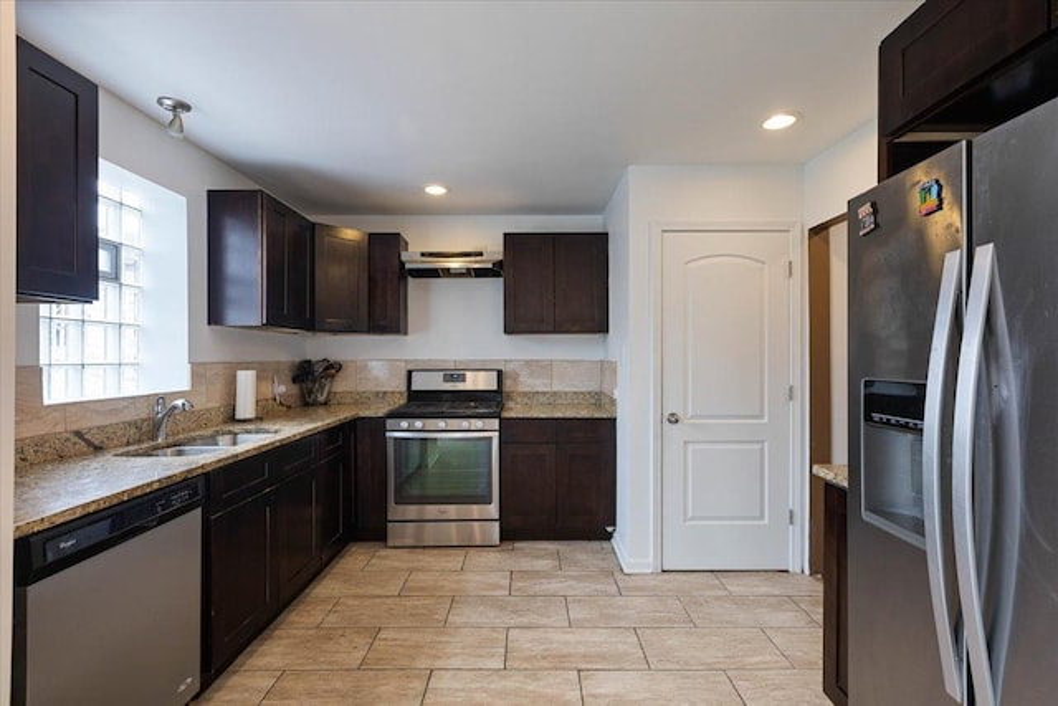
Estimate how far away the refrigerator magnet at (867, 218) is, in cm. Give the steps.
Opposite edges: (866, 202), (867, 234)
Physical size ≈ 9.0 cm
Size in the image = √((867 - 866)² + (234 - 202)²) = 32 px
Focal length ≈ 530 px
Depth = focal length · physical size / size in the image = 530 · 9.0 / 32 = 149.1 cm
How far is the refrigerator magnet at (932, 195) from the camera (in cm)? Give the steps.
Opposite edges: (930, 178), (930, 215)
Physical size ≈ 8.2 cm
Size in the image = 215 - 178 = 37 px
Depth = focal length · physical size / size in the image = 530 · 8.2 / 37 = 117.5 cm
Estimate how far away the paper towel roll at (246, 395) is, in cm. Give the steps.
Opposite edges: (246, 370), (244, 421)
Physical size ≈ 31.5 cm
Size in the image = √((246 - 244)² + (421 - 370)²) = 51 px
Depth = focal length · physical size / size in the image = 530 · 31.5 / 51 = 327.4 cm
